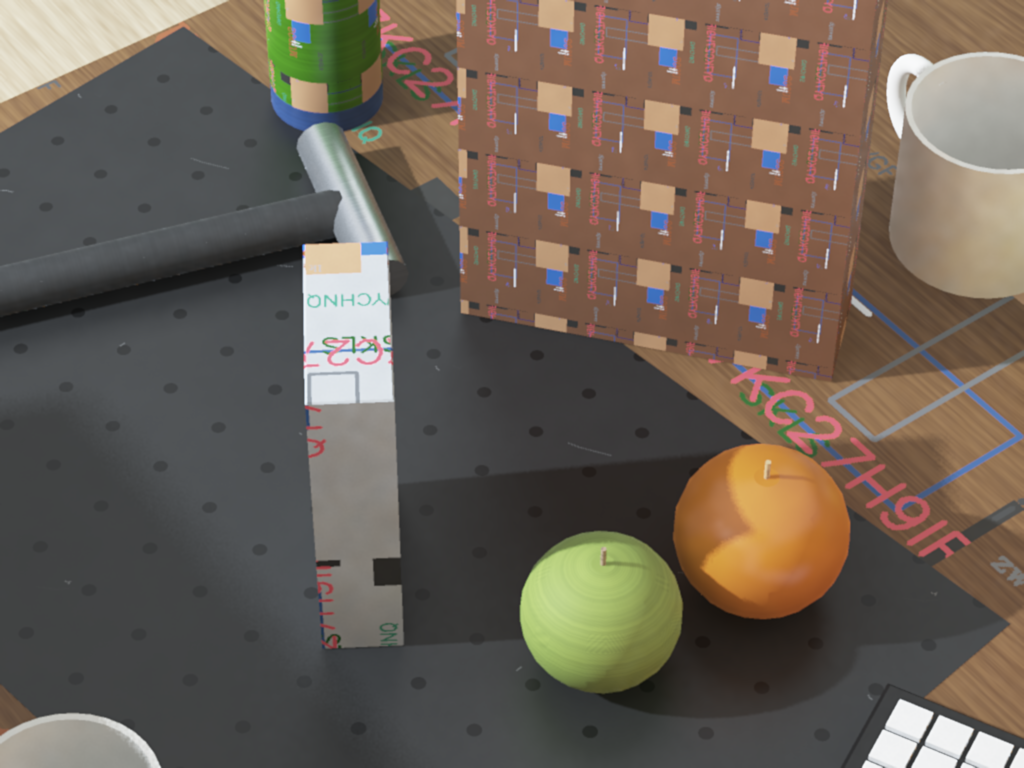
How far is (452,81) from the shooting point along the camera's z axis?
1638mm

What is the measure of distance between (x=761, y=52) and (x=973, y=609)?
0.277 metres

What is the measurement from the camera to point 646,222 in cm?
143.5

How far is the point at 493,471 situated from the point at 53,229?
286 mm

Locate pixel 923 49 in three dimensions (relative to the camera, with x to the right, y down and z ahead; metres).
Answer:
(0.229, -0.186, 1.657)

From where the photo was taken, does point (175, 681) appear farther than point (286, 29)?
No

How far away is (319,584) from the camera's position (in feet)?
4.366

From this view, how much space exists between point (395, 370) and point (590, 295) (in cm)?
10.4

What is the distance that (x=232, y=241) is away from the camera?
4.989 ft

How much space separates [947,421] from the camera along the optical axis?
1.464 meters

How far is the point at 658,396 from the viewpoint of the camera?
1475mm

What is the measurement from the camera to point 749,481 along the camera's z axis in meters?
1.337

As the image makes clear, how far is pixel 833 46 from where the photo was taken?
4.357ft

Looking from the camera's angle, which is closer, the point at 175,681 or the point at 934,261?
the point at 175,681

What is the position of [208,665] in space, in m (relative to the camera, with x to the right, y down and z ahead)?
(-0.139, 0.129, 1.358)

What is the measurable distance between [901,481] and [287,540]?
0.974 ft

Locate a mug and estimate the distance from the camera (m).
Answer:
(947, 196), 1.482 m

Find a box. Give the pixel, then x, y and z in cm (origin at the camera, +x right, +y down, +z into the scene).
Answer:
[352, 443], at (-6.8, 2.5, 126.4)

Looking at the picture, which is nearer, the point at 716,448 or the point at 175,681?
the point at 175,681
